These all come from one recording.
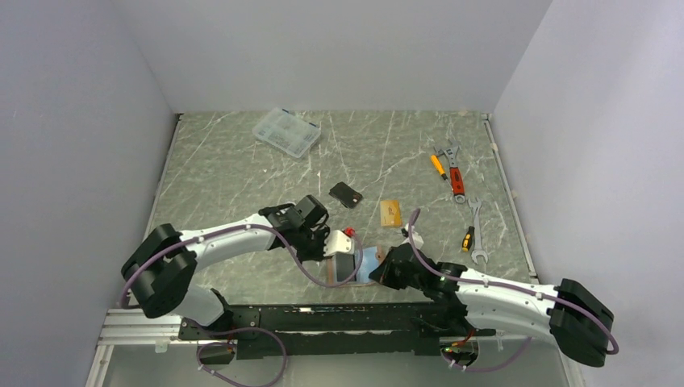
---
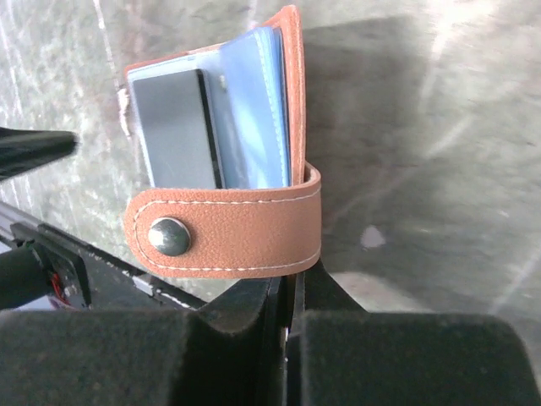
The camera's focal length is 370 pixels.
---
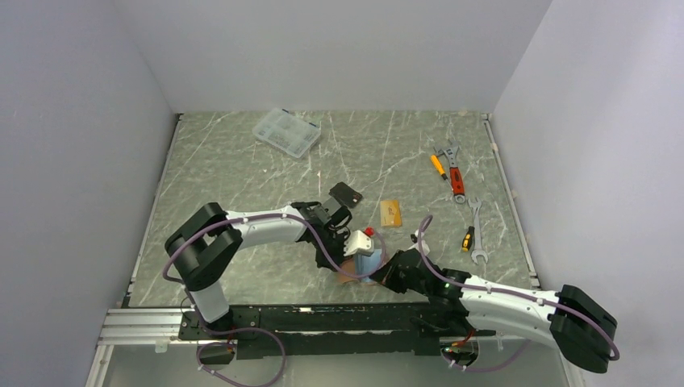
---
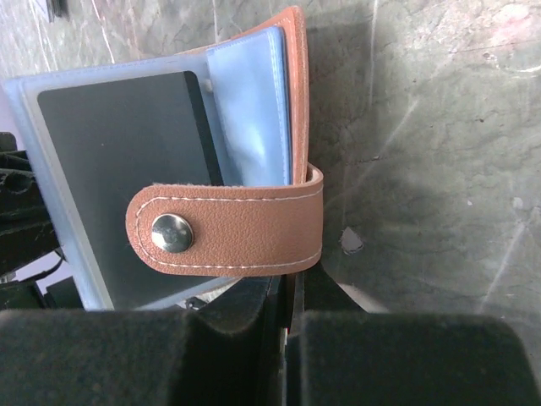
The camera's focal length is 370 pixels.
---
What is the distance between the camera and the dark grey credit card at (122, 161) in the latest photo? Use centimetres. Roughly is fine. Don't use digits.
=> Thirteen centimetres.
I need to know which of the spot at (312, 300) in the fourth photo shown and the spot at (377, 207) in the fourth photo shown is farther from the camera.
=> The spot at (377, 207) in the fourth photo shown.
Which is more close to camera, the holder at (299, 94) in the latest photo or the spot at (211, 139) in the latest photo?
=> The holder at (299, 94) in the latest photo.
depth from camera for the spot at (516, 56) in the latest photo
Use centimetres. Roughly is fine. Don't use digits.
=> Seven centimetres.
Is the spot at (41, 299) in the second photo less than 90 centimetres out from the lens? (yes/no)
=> Yes.
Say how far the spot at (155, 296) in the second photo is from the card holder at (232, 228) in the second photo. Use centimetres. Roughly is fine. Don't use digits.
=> Twenty-three centimetres.
